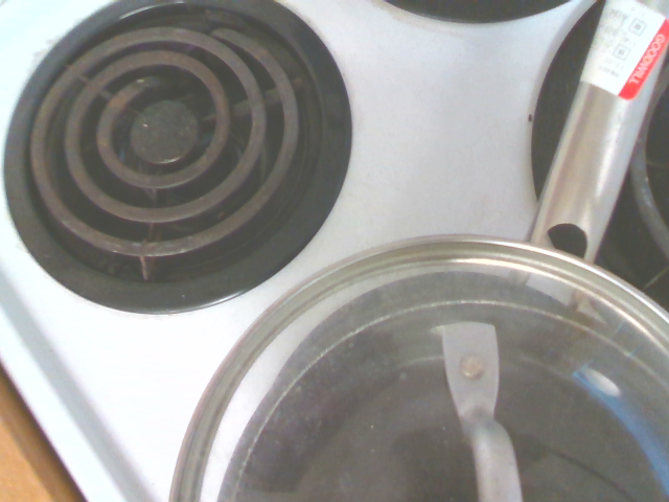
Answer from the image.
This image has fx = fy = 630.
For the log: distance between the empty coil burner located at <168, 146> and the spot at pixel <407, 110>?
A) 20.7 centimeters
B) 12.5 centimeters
B) 12.5 centimeters
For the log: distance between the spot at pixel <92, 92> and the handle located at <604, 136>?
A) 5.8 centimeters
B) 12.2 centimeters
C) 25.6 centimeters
C) 25.6 centimeters
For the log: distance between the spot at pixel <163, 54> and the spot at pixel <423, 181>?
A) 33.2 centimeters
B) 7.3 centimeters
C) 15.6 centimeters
C) 15.6 centimeters
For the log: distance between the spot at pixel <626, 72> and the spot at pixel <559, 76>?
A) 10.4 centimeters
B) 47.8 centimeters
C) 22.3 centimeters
A) 10.4 centimeters
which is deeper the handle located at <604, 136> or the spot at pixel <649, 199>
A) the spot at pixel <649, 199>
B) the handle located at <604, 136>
A) the spot at pixel <649, 199>
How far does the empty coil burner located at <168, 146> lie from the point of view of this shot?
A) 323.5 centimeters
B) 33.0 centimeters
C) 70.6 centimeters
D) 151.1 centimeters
B) 33.0 centimeters
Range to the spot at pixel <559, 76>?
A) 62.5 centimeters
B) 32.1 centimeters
B) 32.1 centimeters
